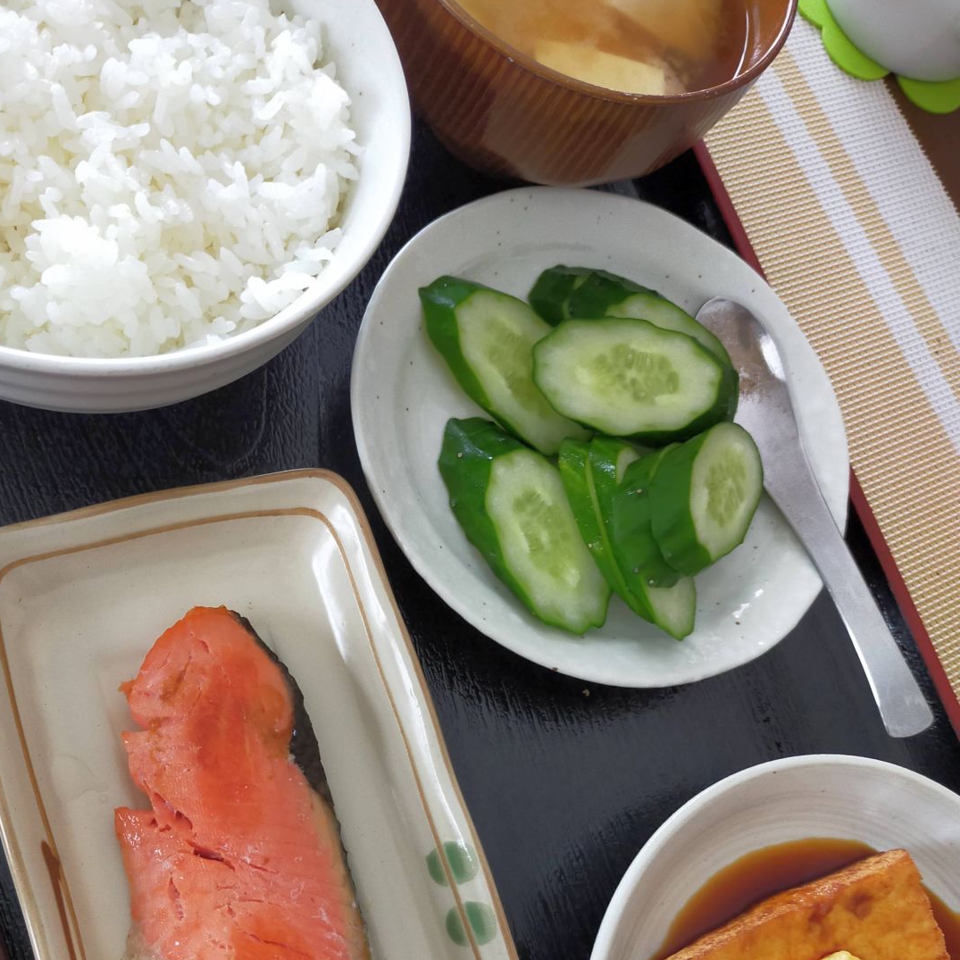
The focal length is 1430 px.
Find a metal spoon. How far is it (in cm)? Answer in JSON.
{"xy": [812, 513], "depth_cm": 37.0}
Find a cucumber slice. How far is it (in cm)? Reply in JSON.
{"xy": [521, 522], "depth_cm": 34.7}
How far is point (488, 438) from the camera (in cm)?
35.3
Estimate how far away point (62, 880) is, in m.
0.31
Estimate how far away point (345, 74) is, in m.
0.33
